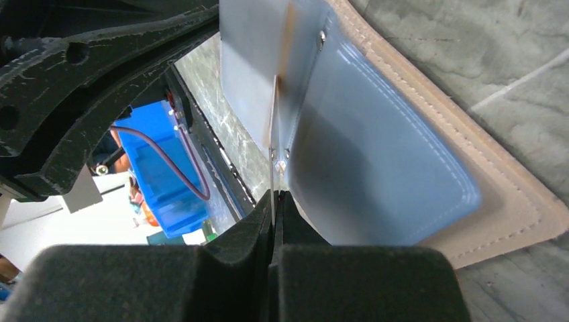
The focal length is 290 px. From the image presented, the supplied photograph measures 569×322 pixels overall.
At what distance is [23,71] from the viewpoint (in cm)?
9.5

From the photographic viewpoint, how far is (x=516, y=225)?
63mm

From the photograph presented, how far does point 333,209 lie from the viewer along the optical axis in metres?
0.122

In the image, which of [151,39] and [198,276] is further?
[151,39]

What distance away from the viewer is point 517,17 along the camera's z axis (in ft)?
0.172

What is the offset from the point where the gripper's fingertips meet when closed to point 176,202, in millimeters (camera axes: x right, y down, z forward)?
(-240, 74, 480)

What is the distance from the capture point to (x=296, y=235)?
87 millimetres

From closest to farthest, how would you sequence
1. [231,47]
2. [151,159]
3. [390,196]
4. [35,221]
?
[390,196], [231,47], [151,159], [35,221]

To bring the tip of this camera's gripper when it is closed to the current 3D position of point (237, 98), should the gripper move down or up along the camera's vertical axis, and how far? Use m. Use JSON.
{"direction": "up", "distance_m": 0.054}

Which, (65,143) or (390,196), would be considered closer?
(390,196)

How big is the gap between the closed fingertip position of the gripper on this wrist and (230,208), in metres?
0.246

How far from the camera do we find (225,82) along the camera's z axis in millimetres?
178

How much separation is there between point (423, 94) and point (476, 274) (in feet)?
0.178

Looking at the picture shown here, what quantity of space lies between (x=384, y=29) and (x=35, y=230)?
12.251 ft

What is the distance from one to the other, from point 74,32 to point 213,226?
665 mm

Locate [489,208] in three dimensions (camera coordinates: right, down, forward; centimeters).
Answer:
(4.6, 1.1, 6.6)

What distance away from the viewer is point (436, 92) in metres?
0.067

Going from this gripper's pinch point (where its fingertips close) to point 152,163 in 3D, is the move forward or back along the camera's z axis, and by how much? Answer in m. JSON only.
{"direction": "forward", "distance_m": 0.474}

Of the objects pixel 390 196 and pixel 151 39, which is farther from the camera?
pixel 151 39

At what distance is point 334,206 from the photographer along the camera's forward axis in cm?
12.1

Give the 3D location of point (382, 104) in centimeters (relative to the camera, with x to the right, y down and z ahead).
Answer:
(2.5, -1.5, 7.9)

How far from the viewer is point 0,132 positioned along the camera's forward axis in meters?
0.093

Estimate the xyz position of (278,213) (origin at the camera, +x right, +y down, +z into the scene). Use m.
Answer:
(-0.004, 0.020, 0.109)

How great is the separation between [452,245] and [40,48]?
147 mm

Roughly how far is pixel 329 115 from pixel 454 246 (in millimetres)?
55

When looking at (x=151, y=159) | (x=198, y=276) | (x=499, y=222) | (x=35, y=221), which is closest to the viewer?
(x=198, y=276)

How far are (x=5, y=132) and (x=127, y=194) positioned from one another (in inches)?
129.77
